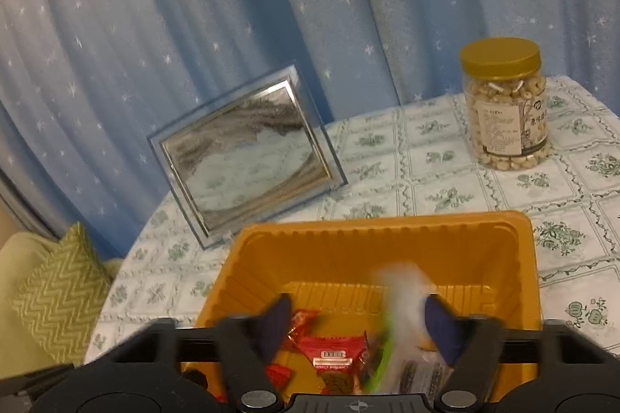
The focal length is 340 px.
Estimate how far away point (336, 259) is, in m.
0.314
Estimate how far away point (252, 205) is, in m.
0.426
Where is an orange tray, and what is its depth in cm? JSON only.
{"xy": [479, 258], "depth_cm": 26.6}
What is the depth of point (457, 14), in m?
0.525
